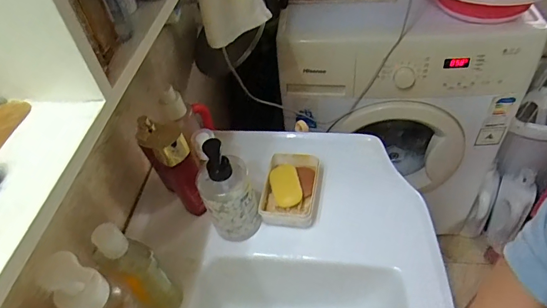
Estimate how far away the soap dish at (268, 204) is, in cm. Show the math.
Edge pixels: (290, 153), (290, 227)
Physical size ≈ 11.3 cm
Apparent size = 227 − 153 = 74 px
Focal length ≈ 390 px
Distance from the camera = focal length × physical size ÷ apparent size = 390 × 11.3 ÷ 74 = 59.6 cm
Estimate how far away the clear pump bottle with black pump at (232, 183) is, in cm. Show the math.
Edge pixels: (208, 138), (244, 240)
Physical size ≈ 14.7 cm
Apparent size = √((244 − 208)² + (240 − 138)²) = 108 px
Distance from the camera = focal length × physical size ÷ apparent size = 390 × 14.7 ÷ 108 = 53.1 cm
